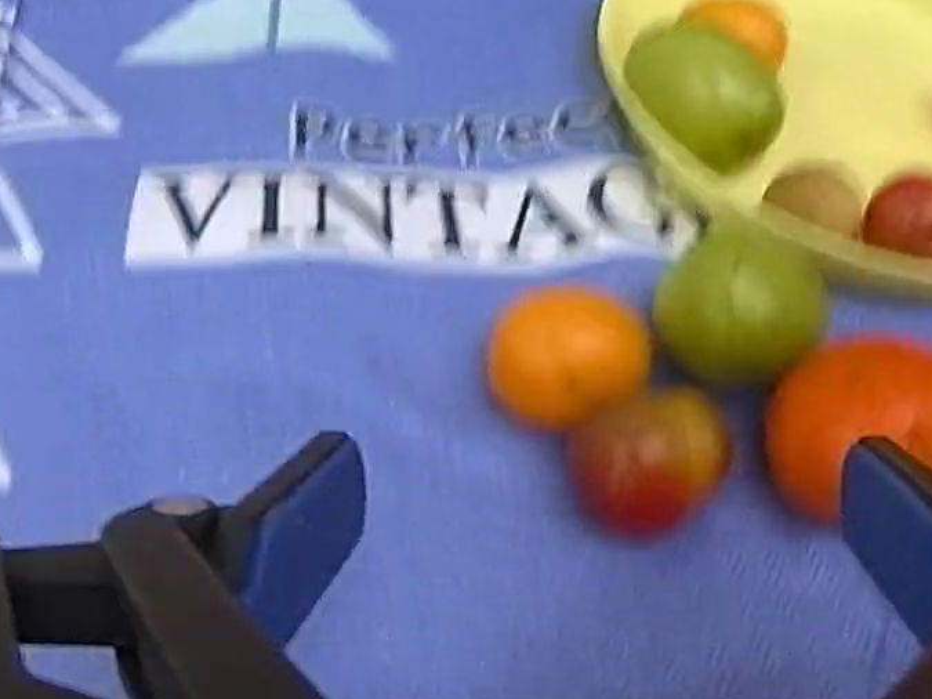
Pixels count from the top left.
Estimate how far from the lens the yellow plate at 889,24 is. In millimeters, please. 379
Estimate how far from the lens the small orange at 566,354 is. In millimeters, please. 210
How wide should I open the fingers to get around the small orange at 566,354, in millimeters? 34
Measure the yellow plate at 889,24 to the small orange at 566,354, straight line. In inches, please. 9.0
